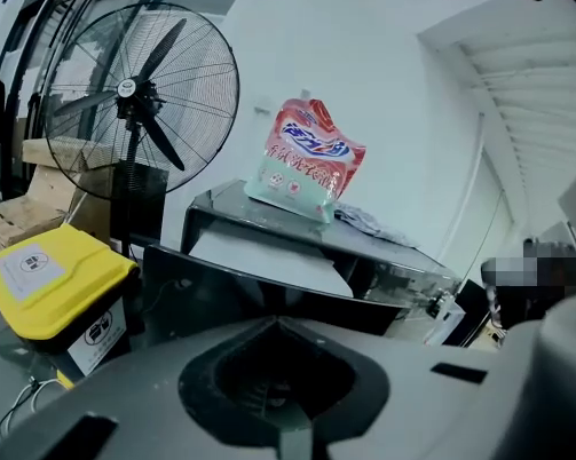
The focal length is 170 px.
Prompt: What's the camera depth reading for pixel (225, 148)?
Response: 80.2 cm

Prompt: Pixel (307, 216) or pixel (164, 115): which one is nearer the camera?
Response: pixel (307, 216)

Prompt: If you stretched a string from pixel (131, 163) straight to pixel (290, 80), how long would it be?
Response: 86.6 cm

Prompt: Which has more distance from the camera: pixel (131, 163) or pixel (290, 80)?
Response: pixel (290, 80)

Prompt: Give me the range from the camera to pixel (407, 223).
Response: 119.4 cm

